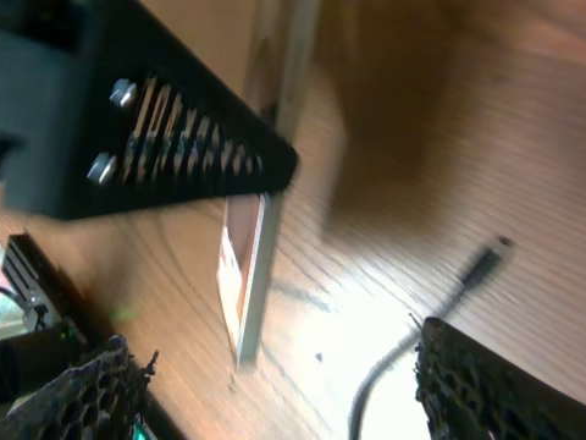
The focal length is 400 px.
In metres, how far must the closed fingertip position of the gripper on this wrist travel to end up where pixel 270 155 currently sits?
0.065

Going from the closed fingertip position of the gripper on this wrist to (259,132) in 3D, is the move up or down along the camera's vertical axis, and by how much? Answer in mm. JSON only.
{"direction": "up", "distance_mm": 62}

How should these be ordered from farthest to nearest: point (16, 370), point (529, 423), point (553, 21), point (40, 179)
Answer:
point (16, 370), point (553, 21), point (40, 179), point (529, 423)

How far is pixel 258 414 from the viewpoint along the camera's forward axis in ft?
1.010

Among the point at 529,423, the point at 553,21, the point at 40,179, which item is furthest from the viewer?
the point at 553,21

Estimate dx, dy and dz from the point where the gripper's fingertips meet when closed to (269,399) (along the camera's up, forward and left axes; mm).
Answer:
(-102, 207, 11)

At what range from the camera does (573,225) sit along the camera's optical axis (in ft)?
0.663

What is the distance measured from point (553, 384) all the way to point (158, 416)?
324 mm

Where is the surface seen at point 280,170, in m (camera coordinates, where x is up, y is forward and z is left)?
(0.017, 0.133, 0.005)

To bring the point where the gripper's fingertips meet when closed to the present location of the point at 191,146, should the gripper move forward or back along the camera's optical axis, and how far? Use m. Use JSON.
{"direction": "forward", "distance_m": 0.021}

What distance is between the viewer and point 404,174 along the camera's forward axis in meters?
0.244

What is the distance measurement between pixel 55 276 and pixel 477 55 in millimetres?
499

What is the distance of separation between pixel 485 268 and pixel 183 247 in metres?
0.238

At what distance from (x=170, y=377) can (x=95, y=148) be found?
0.318 metres

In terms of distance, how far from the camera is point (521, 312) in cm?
21.4

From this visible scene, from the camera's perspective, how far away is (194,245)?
1.120 ft

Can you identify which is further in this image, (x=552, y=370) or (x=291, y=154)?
(x=552, y=370)

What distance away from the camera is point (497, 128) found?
8.60 inches

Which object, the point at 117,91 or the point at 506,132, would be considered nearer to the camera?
the point at 117,91

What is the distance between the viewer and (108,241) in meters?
0.414

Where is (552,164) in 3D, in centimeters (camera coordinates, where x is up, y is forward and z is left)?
(2.8, 20.6, -12.8)

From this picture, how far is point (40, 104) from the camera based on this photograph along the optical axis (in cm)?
9.1

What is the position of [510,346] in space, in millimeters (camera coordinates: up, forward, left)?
(-66, 217, -114)

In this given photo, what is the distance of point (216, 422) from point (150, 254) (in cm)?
16.2

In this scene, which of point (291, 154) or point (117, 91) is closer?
point (117, 91)

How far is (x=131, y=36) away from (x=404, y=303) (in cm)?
21.0

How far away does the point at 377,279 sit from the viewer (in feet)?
0.834
